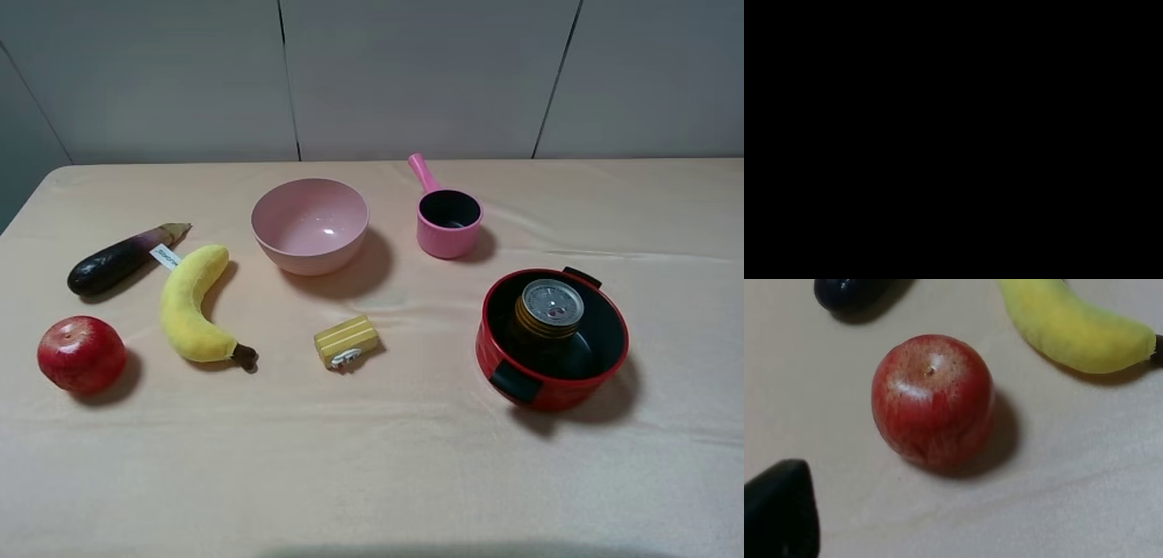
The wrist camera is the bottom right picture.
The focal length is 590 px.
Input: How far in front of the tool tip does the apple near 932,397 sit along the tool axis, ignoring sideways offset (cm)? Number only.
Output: 19
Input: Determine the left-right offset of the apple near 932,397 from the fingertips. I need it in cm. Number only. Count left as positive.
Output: 6
